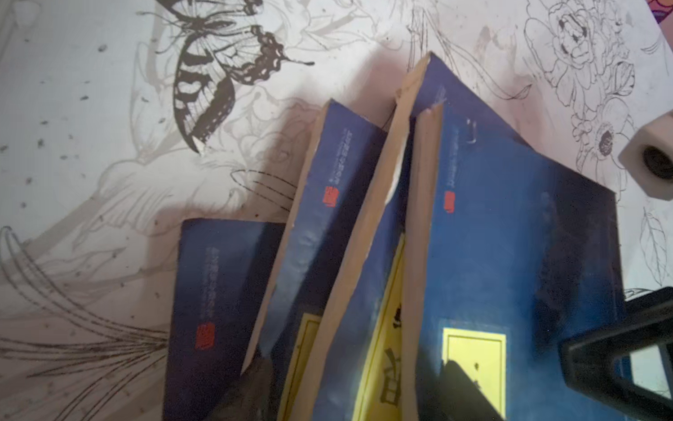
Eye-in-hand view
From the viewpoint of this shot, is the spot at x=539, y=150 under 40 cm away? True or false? true
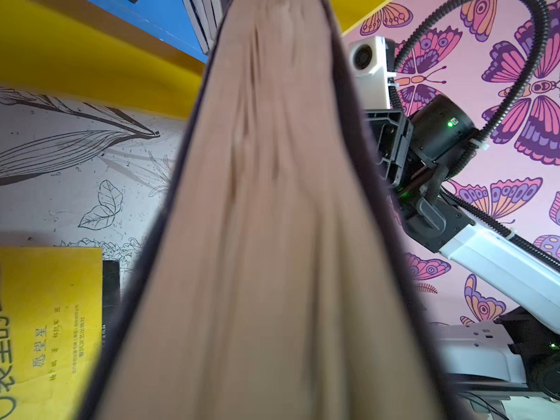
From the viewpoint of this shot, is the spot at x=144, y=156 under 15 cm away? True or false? false
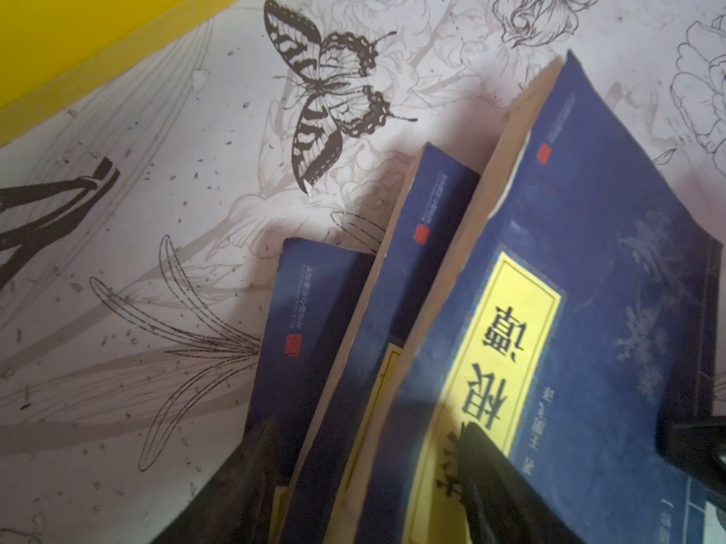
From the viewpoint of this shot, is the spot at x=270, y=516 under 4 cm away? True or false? false
